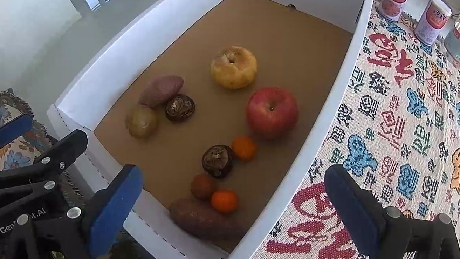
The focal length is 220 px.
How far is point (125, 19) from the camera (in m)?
1.361
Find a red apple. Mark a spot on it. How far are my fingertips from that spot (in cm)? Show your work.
Where the fingertips would meet: at (233, 163), depth ≈ 12.9 cm
Red apple: at (272, 110), depth ≈ 24.5 cm
Forward = object depth - fingertip depth = 24.5 - 12.9 = 11.6 cm
Right of the fingertips ≈ 4.6 cm
Down from the fingertips ≈ -2.9 cm
Total distance = sqrt(forward^2 + right^2 + down^2) = sqrt(11.6^2 + 4.6^2 + (-2.9)^2) = 12.8 cm
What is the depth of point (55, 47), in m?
1.331
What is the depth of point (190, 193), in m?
0.253
